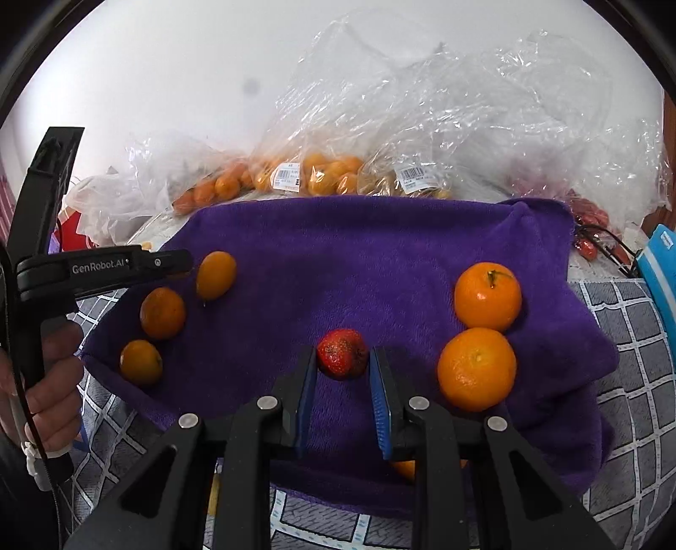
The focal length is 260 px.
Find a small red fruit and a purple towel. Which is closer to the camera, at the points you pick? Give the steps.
Small red fruit: pixel (341, 350), depth ≈ 11.0 cm
Purple towel: pixel (376, 266), depth ≈ 19.6 cm
Depths: 11.0 < 19.6
Closer to the camera: small red fruit
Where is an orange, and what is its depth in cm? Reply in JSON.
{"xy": [486, 298], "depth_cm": 12.3}
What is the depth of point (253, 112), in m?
0.338
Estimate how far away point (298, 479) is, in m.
0.076
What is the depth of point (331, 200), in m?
0.221
